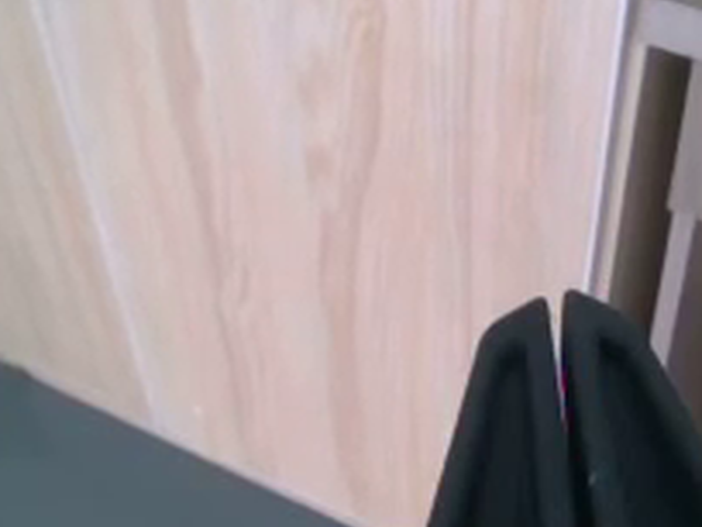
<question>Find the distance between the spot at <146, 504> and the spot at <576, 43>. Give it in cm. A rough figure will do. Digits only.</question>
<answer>69</answer>
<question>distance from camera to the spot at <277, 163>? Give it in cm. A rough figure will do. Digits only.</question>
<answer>82</answer>
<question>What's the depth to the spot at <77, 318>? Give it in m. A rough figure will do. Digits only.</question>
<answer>1.08</answer>
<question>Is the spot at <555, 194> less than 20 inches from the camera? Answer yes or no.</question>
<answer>No.</answer>
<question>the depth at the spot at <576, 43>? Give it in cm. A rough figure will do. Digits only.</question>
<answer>64</answer>
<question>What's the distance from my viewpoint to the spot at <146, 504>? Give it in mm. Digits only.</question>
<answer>1137</answer>
